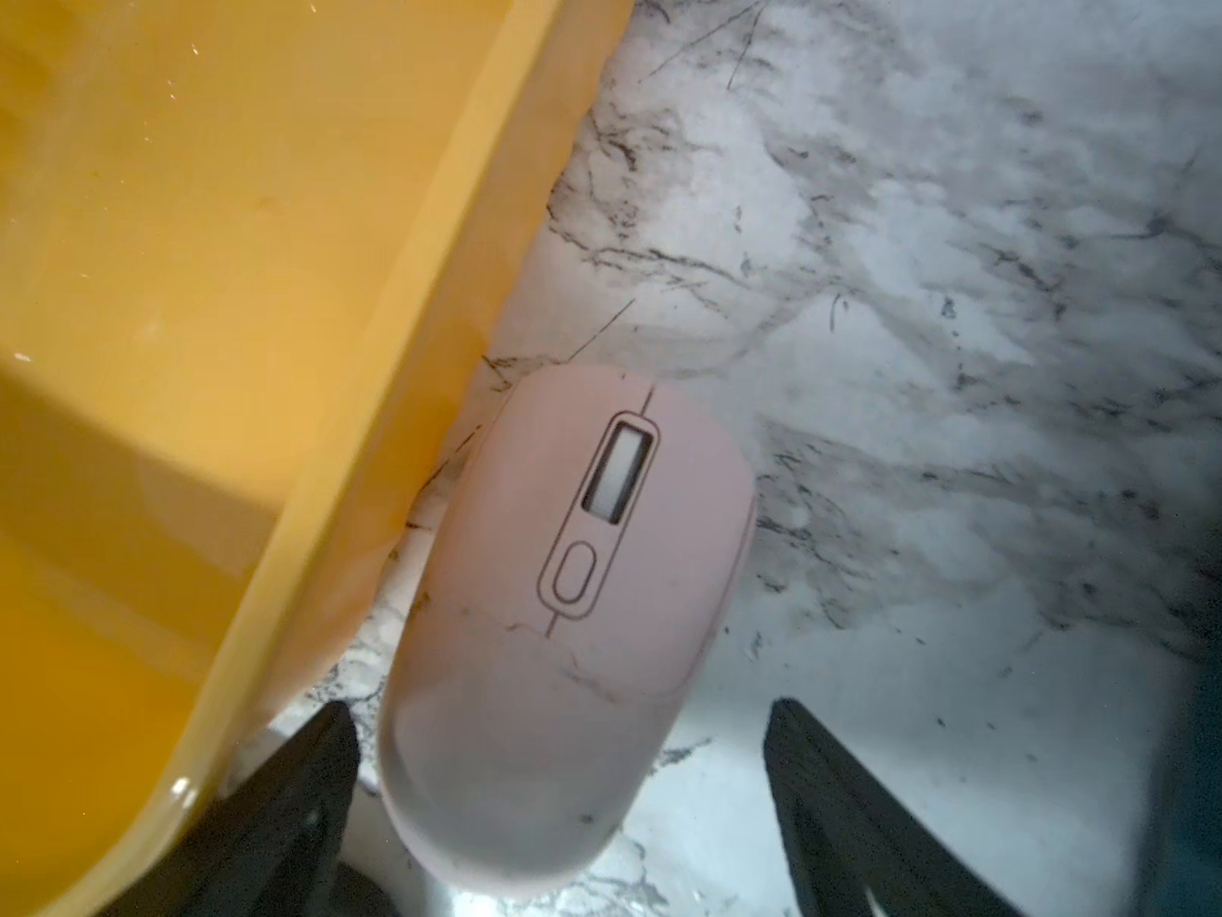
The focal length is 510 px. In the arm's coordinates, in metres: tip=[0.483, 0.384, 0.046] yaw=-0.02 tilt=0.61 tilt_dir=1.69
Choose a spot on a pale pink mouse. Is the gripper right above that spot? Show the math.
Pale pink mouse: at (565, 619)
Going straight down, the gripper lands at: (571, 741)
Offset right in the image ≈ 0.000 m
Offset up in the image ≈ 0.022 m
Image right, in the arm's axes = (cos(yaw), sin(yaw)) = (cos(-0.02), sin(-0.02)) = (1.000, -0.020)
Image up, in the arm's axes = (-sin(yaw), cos(yaw)) = (0.020, 1.000)
Move = offset right × image right + offset up × image up = 0.000 × (1.000, -0.020) + 0.022 × (0.020, 1.000) = (0.000, 0.022) m
New position = tip + move = (0.483, 0.384) + (0.000, 0.022) = (0.483, 0.406) m
Length of the move = √(0.000² + 0.022²) = 0.022 m
Lined up (within 0.02 m)? 0.022 ≥ 0.02, so no
